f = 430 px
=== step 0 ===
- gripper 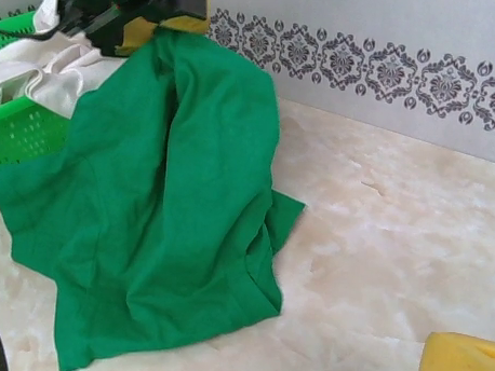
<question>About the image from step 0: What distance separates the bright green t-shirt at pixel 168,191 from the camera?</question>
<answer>about 31.8 centimeters</answer>
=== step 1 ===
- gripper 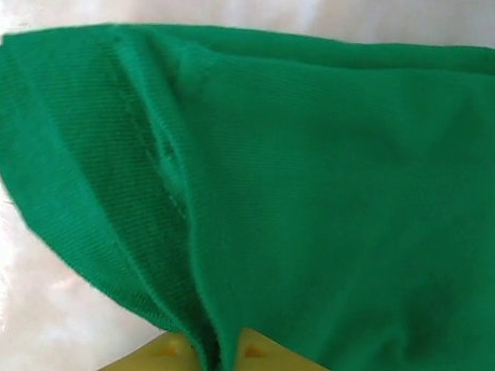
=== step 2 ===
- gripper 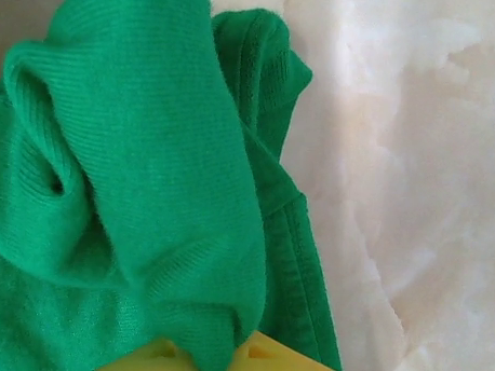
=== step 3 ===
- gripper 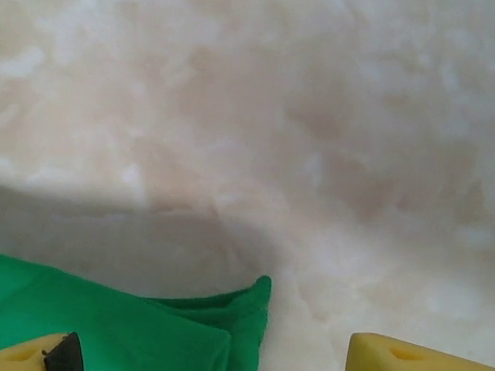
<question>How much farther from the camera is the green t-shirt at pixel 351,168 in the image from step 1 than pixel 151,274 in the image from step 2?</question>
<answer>7.3 centimeters</answer>
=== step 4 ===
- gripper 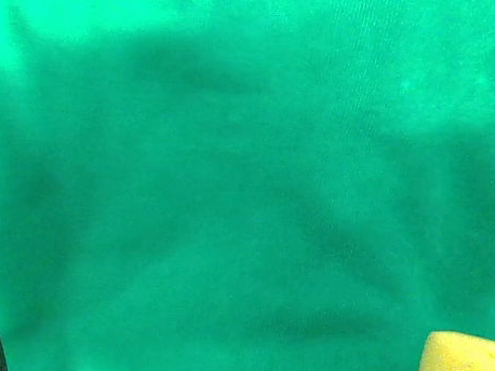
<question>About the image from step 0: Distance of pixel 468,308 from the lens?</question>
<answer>about 34.2 centimeters</answer>
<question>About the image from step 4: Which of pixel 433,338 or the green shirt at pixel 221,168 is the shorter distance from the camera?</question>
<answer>pixel 433,338</answer>
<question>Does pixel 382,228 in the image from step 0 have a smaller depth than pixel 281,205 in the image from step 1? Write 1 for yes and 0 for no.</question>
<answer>0</answer>
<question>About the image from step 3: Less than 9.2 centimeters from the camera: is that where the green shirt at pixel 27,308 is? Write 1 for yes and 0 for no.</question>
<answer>0</answer>
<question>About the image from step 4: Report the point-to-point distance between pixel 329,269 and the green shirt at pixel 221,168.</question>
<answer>about 5.0 centimeters</answer>
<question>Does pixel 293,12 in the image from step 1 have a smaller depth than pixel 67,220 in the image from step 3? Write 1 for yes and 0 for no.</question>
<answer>1</answer>
